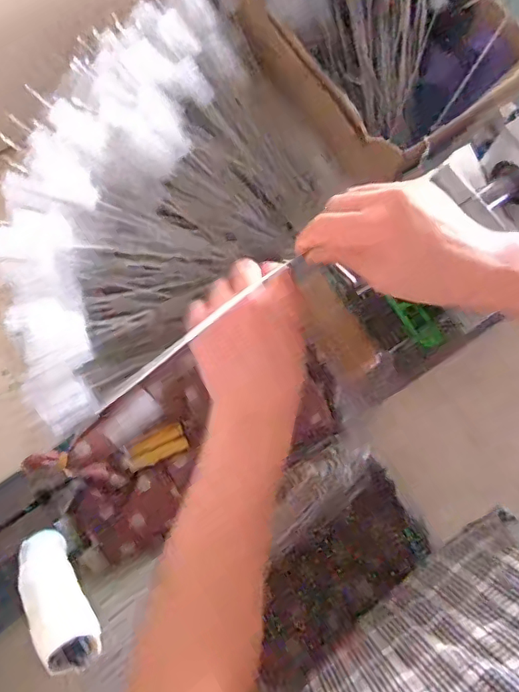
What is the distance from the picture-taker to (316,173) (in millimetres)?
559

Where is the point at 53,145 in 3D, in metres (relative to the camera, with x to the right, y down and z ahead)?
(-0.153, -0.149, 0.390)

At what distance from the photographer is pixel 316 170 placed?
0.56 metres

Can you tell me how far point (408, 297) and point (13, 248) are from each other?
10.96 inches

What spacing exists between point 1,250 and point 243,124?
0.26m

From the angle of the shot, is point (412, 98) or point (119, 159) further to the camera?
point (412, 98)

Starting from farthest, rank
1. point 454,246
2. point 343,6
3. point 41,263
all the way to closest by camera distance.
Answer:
1. point 343,6
2. point 41,263
3. point 454,246

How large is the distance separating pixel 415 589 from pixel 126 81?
16.95 inches

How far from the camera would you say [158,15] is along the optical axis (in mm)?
462

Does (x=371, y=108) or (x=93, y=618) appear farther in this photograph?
(x=371, y=108)

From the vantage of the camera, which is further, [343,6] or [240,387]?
[343,6]

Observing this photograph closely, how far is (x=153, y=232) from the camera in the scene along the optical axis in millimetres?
453

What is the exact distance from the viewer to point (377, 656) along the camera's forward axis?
0.29m

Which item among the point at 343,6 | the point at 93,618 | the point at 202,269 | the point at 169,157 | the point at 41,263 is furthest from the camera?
the point at 343,6

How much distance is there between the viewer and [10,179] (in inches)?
14.83

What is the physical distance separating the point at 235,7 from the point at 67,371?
0.40 m

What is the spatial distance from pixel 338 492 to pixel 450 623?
175 millimetres

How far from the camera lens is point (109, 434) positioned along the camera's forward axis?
429 mm

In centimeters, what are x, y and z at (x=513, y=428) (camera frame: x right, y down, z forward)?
(24.3, 7.9, 50.2)

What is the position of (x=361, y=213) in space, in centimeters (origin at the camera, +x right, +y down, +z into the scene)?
(6.2, -8.0, 32.0)

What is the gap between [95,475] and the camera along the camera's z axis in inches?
16.63

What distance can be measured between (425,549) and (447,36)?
0.49 m

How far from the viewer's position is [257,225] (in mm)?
516
